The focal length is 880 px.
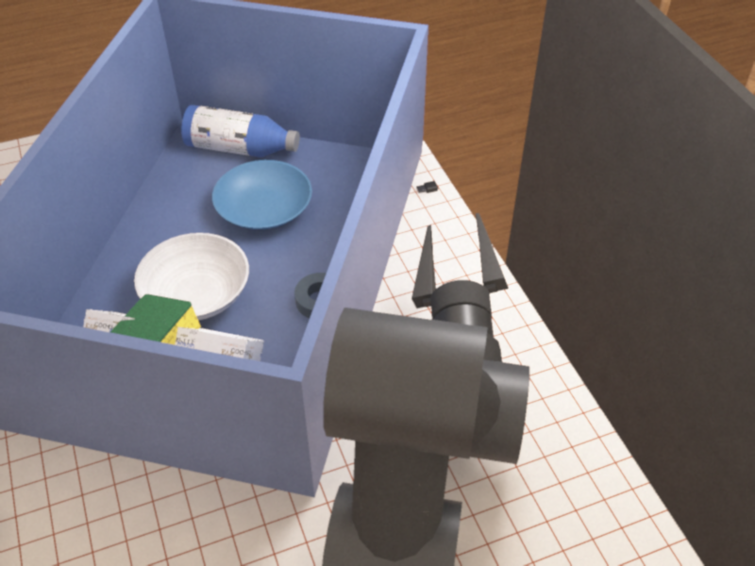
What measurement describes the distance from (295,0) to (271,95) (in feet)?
5.931

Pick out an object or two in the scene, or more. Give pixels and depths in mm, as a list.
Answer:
- bowl (261,194): 1274 mm

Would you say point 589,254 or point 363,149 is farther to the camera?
point 589,254

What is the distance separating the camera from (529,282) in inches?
78.35

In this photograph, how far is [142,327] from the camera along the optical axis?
985mm

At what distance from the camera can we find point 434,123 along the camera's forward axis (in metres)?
2.547

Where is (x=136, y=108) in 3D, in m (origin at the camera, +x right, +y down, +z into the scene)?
(-0.339, -0.245, 1.234)

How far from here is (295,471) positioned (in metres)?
0.926

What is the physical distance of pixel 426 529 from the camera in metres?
0.732

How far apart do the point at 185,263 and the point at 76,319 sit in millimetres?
155

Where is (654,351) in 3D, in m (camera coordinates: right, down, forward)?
(0.492, 0.122, 1.558)

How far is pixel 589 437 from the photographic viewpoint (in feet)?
3.318

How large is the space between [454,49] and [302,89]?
160.6 cm

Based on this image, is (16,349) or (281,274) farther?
(281,274)

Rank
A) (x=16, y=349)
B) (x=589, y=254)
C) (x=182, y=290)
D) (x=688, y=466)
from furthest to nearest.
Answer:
(x=589, y=254)
(x=688, y=466)
(x=182, y=290)
(x=16, y=349)

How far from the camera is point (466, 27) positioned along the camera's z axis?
2876 millimetres

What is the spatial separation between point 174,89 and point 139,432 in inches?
24.13

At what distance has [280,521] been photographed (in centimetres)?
94.3
